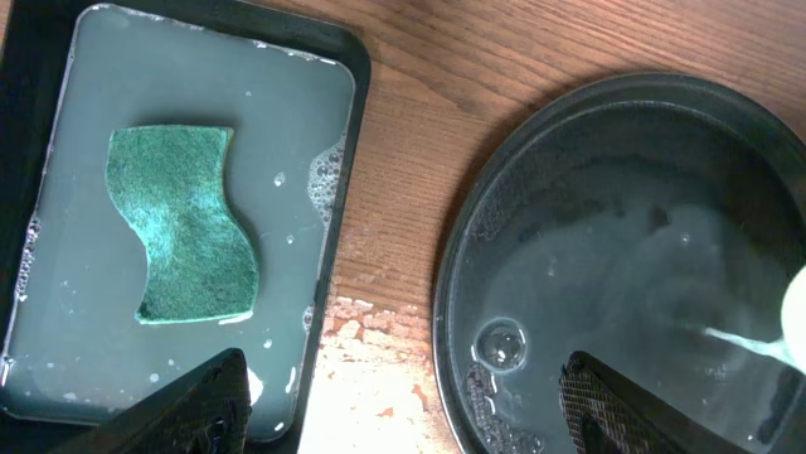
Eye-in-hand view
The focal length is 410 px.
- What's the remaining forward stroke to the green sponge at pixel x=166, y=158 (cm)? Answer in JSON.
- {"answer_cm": 15.4}
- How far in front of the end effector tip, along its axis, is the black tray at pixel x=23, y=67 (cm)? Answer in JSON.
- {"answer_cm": 16.6}
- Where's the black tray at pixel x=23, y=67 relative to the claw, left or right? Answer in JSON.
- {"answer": "left"}
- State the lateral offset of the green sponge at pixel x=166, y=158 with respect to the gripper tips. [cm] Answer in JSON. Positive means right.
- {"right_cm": -13.5}
